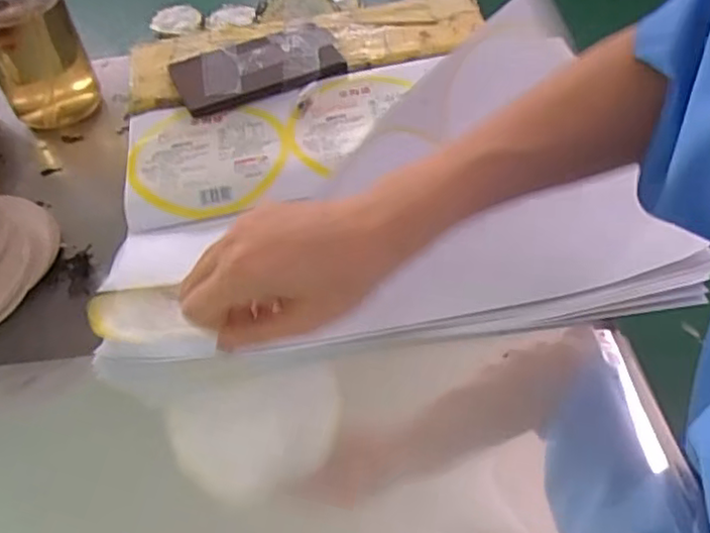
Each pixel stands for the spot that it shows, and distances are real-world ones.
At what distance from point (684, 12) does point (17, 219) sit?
517 mm

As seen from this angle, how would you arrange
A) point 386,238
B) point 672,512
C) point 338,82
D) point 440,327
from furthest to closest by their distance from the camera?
1. point 338,82
2. point 440,327
3. point 672,512
4. point 386,238

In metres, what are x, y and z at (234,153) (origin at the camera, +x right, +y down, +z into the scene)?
(-0.120, -0.112, 0.652)

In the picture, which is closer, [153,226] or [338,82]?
[153,226]

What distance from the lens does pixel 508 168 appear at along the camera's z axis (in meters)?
0.376

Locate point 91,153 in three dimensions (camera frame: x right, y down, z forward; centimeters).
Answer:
(-29.3, -12.5, 72.6)

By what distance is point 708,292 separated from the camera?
50.9 centimetres

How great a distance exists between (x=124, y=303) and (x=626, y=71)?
1.138ft

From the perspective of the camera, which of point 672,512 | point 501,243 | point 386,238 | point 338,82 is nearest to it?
point 386,238

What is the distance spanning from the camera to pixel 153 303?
45.3 cm

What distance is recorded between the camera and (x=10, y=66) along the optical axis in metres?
0.708

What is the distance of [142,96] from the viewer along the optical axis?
0.717 metres

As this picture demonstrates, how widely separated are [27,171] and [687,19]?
64.4 cm

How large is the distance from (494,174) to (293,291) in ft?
0.439

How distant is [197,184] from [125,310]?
0.704 feet

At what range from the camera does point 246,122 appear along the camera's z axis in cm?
68.2

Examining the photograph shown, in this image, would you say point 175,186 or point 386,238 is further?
point 175,186

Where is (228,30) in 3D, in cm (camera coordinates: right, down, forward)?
(-15.3, -28.4, 78.9)

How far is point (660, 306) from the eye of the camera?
0.512m

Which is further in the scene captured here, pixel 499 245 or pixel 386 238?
pixel 499 245

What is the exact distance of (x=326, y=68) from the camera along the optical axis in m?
0.714

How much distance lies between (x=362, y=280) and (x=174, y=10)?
2.020m

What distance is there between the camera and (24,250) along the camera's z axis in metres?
0.529
